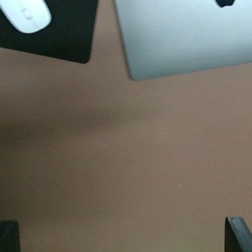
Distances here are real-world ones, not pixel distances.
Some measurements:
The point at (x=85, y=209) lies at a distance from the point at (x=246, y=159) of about 29.4cm.
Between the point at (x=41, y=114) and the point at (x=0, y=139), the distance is 8.7cm.
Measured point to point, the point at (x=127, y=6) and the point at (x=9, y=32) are 18.2cm apart.
